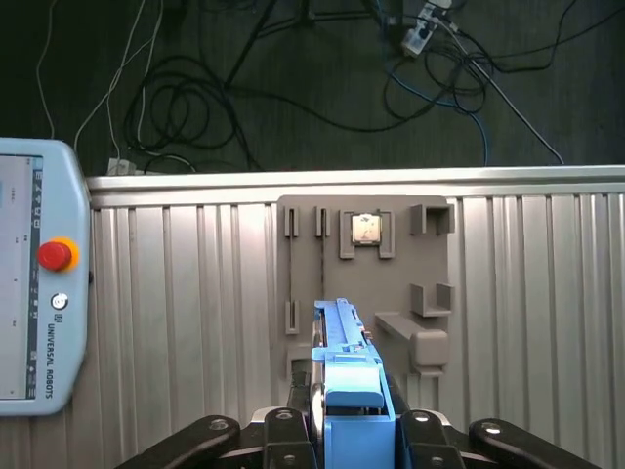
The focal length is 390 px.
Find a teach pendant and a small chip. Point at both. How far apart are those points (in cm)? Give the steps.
Teach pendant: pixel (40, 283), depth ≈ 41.1 cm
Small chip: pixel (367, 228), depth ≈ 45.5 cm
Offset across the image ≈ 36.2 cm
Depth offset = 45.5 - 41.1 = 4.4 cm
Total distance = √(offset across the image² + depth offset²) = √(36.2² + 4.4²) = 36.5 cm
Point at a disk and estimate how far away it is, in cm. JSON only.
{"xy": [344, 363], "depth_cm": 12.0}
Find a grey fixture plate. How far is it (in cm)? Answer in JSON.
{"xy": [430, 293], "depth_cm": 46.7}
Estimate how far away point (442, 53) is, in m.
1.314
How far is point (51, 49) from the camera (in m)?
1.233
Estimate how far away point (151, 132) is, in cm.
124.5
